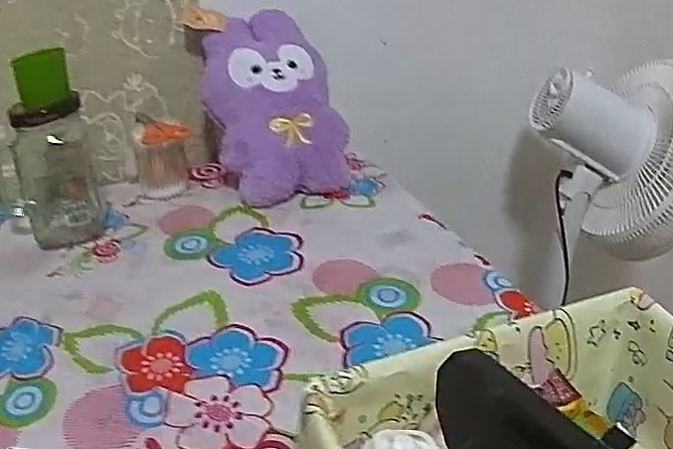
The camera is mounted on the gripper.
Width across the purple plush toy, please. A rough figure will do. 12 cm.
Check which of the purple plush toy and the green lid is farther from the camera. The purple plush toy.
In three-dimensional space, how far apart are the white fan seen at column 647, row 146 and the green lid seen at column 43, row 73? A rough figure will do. 71 cm.
